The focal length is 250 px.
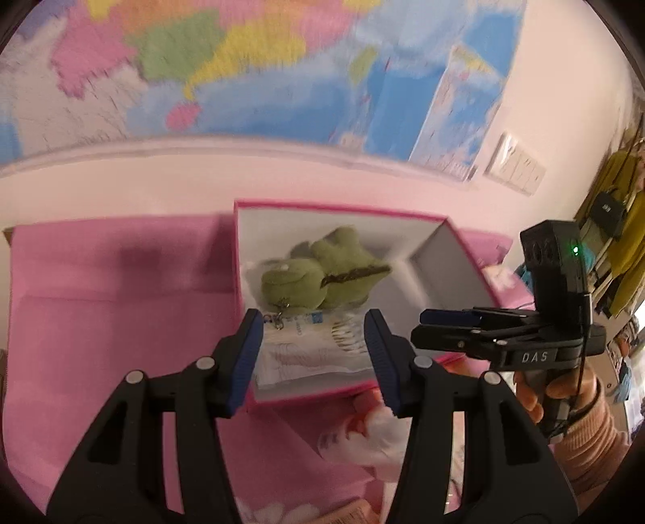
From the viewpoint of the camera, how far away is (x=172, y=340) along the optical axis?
0.692 feet

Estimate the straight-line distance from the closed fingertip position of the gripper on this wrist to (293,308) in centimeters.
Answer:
10.1

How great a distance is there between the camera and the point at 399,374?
0.075m

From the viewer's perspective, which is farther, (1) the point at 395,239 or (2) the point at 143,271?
(1) the point at 395,239

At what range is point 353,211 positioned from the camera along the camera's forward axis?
264 millimetres

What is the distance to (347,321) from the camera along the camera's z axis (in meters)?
0.264

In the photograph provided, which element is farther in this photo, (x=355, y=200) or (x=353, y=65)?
(x=355, y=200)

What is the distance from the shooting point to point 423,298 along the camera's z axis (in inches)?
12.56

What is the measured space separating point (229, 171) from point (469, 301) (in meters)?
0.330

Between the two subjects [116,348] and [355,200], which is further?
[355,200]

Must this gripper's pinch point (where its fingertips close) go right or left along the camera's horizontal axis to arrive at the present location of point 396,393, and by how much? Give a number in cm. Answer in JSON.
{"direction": "right", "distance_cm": 2.7}

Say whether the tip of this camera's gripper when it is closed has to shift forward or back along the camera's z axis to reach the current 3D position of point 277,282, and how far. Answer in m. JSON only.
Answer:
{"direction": "forward", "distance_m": 0.095}

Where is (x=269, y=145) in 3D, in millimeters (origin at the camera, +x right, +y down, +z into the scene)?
(-45, -113, 238)

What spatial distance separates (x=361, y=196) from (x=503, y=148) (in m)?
0.279

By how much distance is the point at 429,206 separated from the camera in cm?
36.5

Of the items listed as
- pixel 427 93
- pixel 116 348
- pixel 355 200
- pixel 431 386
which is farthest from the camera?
pixel 355 200

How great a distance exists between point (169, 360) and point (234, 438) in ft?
0.314

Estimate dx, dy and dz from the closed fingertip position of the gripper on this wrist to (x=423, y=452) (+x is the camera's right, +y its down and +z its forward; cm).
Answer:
(2.7, 1.3, -8.9)

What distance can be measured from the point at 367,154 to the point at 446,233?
0.153 m

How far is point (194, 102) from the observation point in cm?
18.0

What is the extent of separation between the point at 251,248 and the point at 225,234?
38 mm

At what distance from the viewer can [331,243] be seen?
0.869 ft

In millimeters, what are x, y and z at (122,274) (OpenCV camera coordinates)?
(-231, 24, 236)

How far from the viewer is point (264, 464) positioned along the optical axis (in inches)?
5.93

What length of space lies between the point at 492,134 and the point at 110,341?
574 mm

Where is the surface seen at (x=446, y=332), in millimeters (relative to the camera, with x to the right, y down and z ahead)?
(98, 57, 158)

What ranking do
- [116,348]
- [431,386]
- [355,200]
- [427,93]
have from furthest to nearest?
[355,200] > [427,93] > [116,348] > [431,386]
